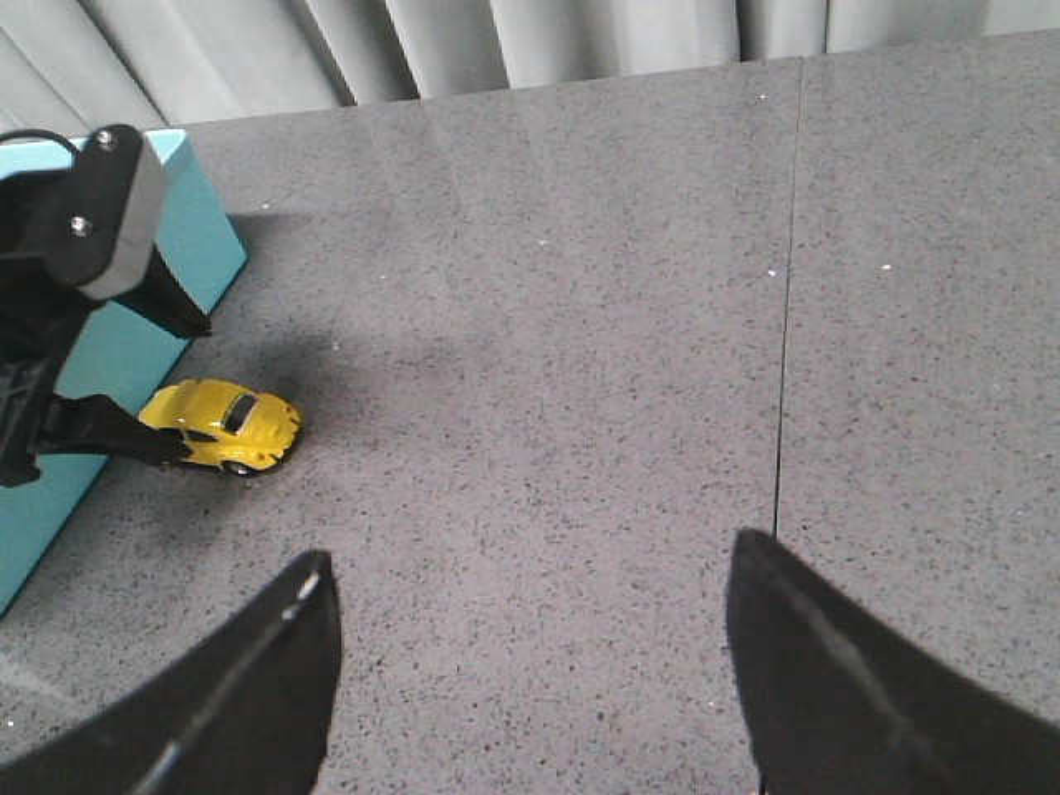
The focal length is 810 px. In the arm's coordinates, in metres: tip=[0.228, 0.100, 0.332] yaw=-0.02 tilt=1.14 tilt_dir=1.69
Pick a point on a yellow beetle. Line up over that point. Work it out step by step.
Yellow beetle: at (237, 429)
Spot straight below the gripper: below the image
Offset right in the image ≈ -0.221 m
Offset up in the image ≈ 0.228 m
Image right, in the arm's axes = (cos(yaw), sin(yaw)) = (cos(-0.02), sin(-0.02)) = (1.000, -0.020)
Image up, in the arm's axes = (-sin(yaw), cos(yaw)) = (0.020, 1.000)
Move = offset right × image right + offset up × image up = -0.221 × (1.000, -0.020) + 0.228 × (0.020, 1.000) = (-0.216, 0.232) m
Target = tip + move = (0.228, 0.100) + (-0.216, 0.232) = (0.012, 0.332) m
Length of the move = √((-0.216)² + 0.232²) = 0.317 m
Lined up before moving (within 0.02 m)? 0.317 ≥ 0.02, so no
